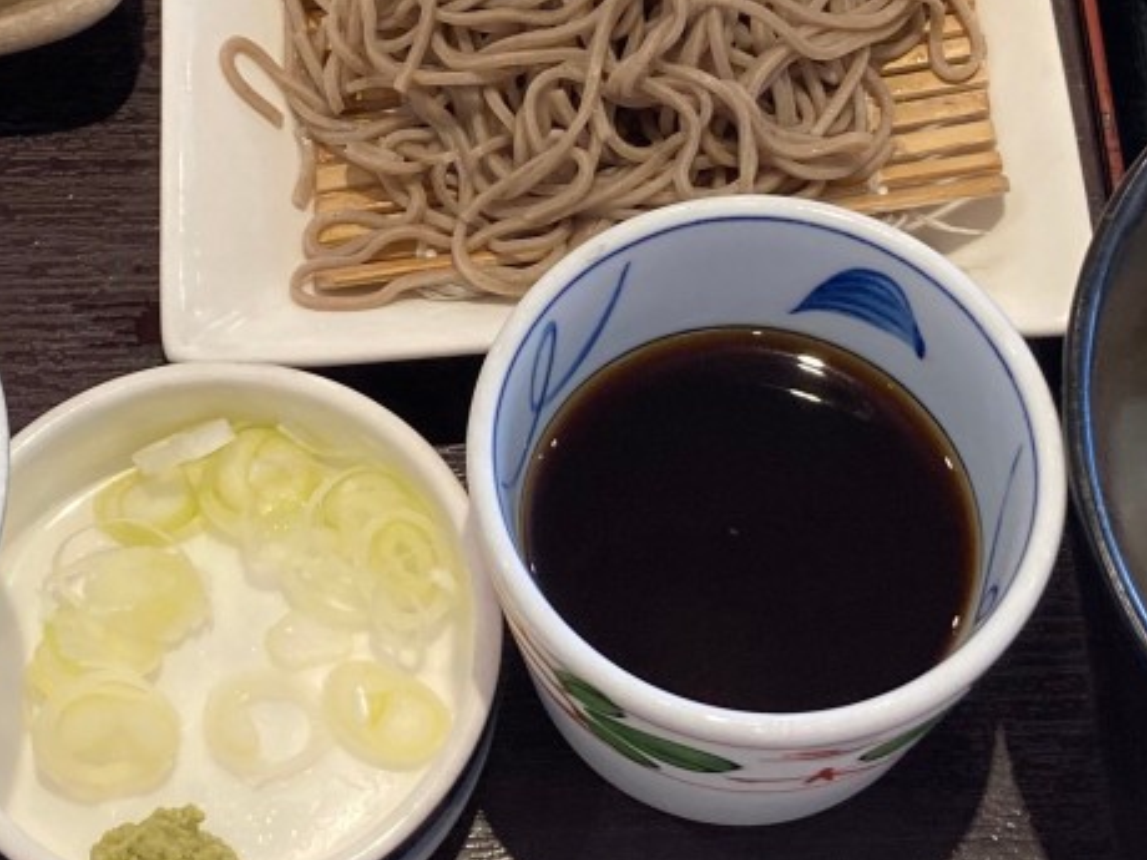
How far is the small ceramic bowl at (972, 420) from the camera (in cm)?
42.6
